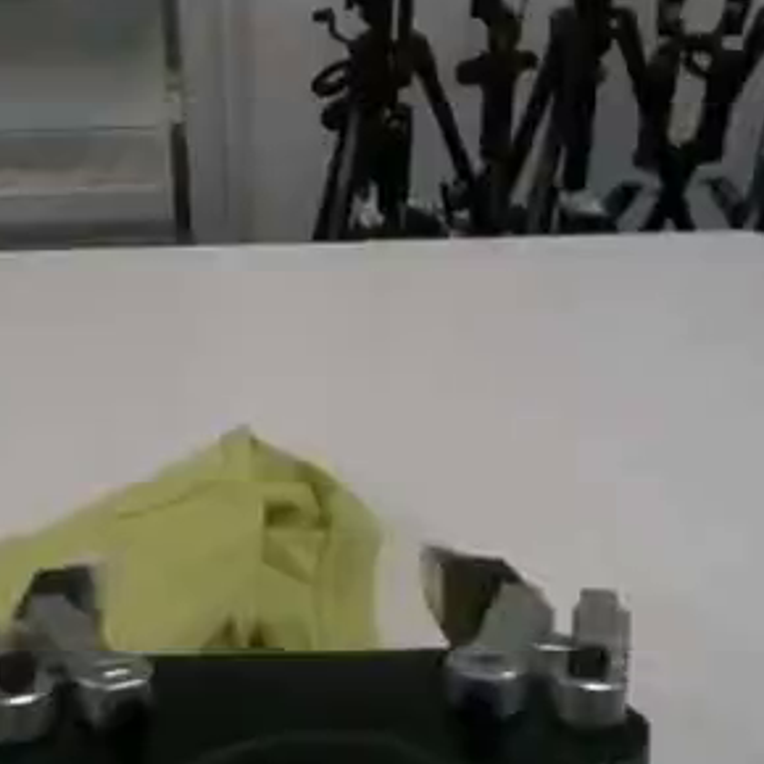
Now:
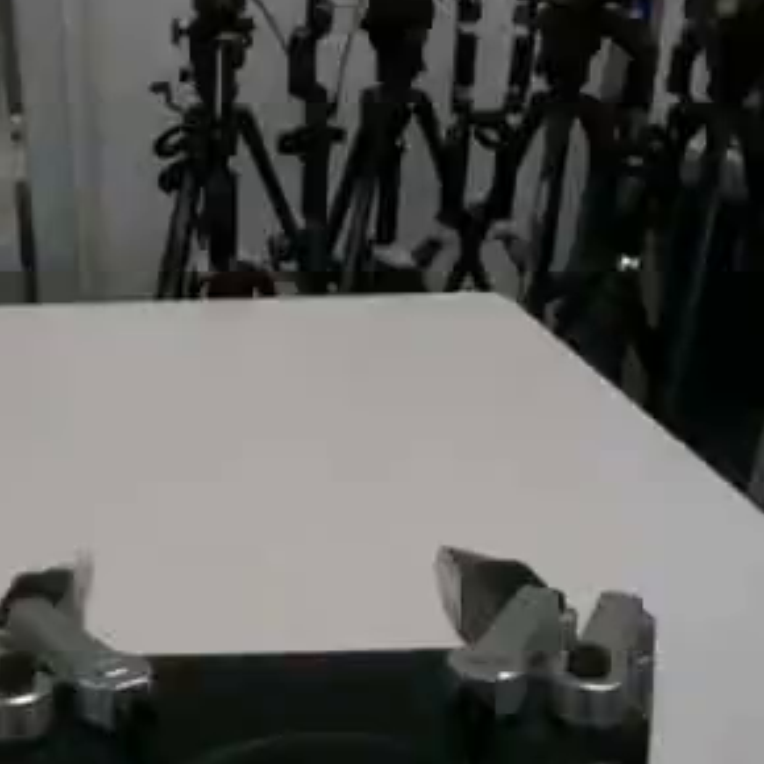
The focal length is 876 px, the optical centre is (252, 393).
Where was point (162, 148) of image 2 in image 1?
[321, 87]
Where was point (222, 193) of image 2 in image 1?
[393, 130]
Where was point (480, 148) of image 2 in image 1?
[689, 77]
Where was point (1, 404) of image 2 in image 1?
[163, 358]
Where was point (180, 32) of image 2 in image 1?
out of view
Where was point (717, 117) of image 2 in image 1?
out of view
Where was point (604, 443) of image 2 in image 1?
out of view
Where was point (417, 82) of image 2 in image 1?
out of view
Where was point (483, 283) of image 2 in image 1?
[689, 233]
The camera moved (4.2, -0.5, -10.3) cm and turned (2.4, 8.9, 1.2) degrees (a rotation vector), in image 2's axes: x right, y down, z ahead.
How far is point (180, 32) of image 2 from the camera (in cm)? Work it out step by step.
Match in image 1: out of view, so can't triangulate
Depth by eye ≈ 124.7 cm
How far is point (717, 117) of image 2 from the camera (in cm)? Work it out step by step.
Match in image 1: out of view, so can't triangulate
Depth by eye ≈ 134.3 cm
